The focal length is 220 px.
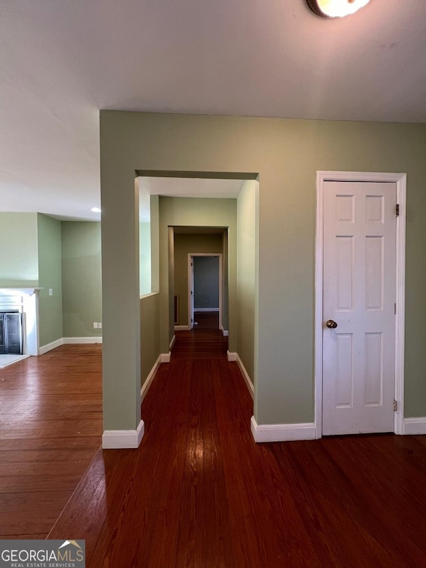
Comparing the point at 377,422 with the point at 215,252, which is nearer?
the point at 377,422

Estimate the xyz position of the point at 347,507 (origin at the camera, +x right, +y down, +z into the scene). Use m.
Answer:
(0.76, 1.26, 1.26)

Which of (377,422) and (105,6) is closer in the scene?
(105,6)

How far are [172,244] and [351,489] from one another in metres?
3.64

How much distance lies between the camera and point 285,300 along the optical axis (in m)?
1.76

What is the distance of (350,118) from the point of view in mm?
1710

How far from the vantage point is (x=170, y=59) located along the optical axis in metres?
1.25

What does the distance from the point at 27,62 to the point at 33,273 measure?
3.71 meters

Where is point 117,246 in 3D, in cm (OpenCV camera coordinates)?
(-71, -28, 167)

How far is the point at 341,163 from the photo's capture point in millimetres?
1742

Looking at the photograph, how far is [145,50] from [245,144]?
814 millimetres

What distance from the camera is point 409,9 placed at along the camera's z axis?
3.30 ft

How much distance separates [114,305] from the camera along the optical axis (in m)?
1.68

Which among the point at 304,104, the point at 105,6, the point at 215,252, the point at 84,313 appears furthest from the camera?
the point at 215,252

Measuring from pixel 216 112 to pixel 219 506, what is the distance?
255 cm

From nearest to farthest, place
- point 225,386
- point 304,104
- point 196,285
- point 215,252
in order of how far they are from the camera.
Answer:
1. point 304,104
2. point 225,386
3. point 215,252
4. point 196,285

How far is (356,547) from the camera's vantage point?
3.49 ft

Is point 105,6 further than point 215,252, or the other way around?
point 215,252

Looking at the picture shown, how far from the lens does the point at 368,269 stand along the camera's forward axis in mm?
1795

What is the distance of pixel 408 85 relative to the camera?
1414 millimetres

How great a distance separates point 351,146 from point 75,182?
3.04 meters

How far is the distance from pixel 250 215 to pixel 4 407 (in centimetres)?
335

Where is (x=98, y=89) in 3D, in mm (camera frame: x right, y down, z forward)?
(-738, -1256, 1440)
